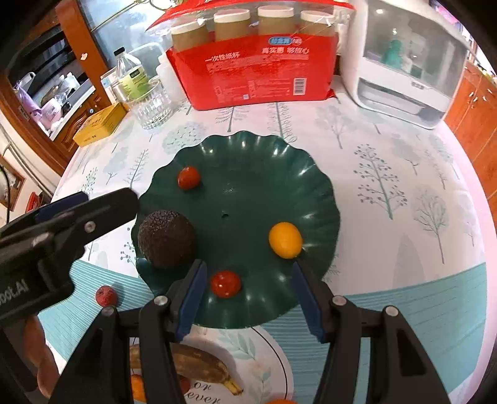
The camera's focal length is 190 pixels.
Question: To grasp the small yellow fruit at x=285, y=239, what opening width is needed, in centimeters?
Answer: 3.3 cm

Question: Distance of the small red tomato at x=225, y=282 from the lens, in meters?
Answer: 0.169 m

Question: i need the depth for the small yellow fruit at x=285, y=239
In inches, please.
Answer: 6.9 in

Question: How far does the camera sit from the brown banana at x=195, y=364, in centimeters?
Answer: 13.4 cm

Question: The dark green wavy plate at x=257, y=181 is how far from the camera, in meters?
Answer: 0.236 m

